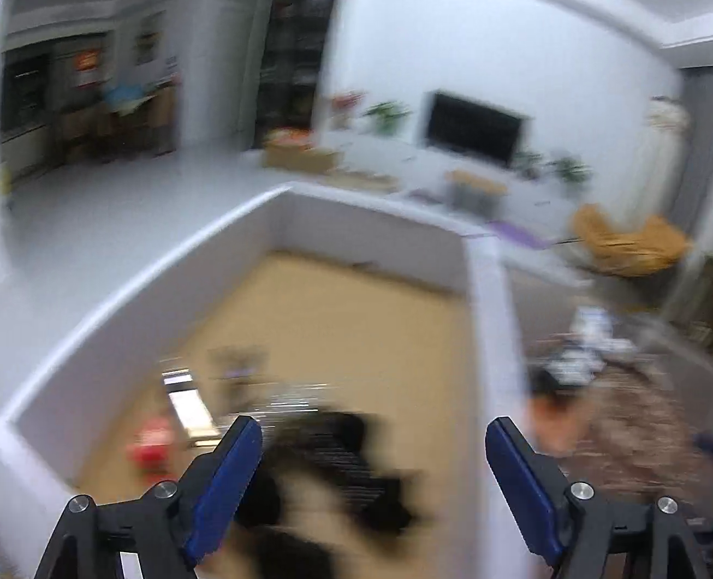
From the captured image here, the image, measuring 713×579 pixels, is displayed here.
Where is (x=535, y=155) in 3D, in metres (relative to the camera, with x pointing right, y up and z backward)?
(1.607, 1.280, -2.628)

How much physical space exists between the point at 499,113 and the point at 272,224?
296.2cm

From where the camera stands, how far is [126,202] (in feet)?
7.40

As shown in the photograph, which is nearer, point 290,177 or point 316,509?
point 316,509

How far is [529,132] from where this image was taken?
2.56 meters

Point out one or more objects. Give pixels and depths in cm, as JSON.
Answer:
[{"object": "white-walled box", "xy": [123, 303], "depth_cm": 24.9}]

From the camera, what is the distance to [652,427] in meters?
0.31

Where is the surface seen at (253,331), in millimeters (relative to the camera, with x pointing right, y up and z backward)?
(-114, -45, -362)

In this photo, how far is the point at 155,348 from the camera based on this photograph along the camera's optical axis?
0.954 ft

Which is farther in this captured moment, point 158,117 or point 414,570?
point 158,117

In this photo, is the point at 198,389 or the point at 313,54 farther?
the point at 313,54

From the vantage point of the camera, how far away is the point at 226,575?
0.15m

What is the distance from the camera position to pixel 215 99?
3473 mm

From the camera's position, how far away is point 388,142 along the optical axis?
287.1 cm

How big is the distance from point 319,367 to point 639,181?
338.9cm

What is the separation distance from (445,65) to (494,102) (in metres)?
0.57

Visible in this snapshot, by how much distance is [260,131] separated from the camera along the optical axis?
10.533ft

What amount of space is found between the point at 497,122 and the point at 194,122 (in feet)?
11.15
